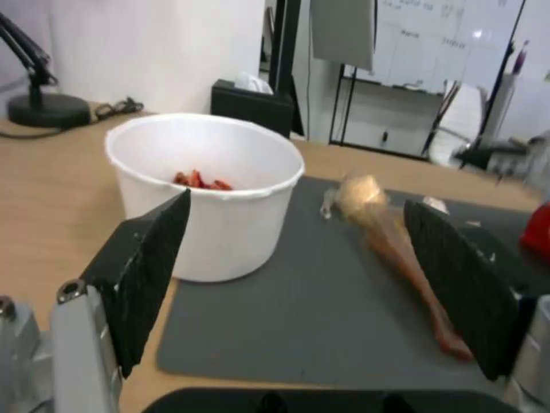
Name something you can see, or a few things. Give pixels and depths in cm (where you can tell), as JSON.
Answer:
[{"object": "bowl", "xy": [211, 190]}, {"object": "mat", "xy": [286, 310], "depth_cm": 29.2}]

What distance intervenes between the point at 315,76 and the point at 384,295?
2826 millimetres

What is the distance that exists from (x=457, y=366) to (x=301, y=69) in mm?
2851

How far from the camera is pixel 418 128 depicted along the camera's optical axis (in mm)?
3198

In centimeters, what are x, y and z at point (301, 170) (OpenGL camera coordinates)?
(3.1, 3.0, -32.1)

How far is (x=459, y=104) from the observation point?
240.7 centimetres

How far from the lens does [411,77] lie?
281.2 cm

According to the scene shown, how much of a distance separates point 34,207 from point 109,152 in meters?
0.173

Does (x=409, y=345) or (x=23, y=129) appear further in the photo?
(x=23, y=129)

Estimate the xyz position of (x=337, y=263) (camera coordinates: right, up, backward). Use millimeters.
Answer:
(85, -57, -371)

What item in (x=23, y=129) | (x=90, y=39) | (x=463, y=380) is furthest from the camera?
(x=90, y=39)

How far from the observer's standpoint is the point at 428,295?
0.319 meters

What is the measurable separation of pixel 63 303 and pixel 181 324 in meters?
0.202

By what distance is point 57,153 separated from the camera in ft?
1.590

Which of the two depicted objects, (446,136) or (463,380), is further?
(446,136)

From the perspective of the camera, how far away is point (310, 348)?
26.3 cm

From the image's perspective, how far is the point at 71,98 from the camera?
0.648 meters

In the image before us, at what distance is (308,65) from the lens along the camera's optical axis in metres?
2.806
